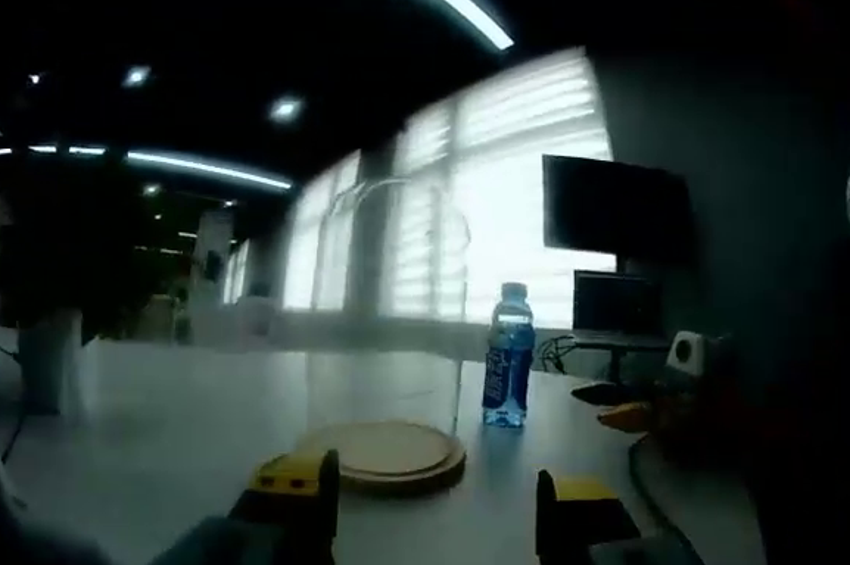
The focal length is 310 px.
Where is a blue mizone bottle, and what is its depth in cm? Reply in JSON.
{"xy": [511, 343], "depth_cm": 44.2}
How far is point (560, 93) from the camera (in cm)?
143.5
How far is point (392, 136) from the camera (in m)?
2.528
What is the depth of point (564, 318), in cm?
145.0
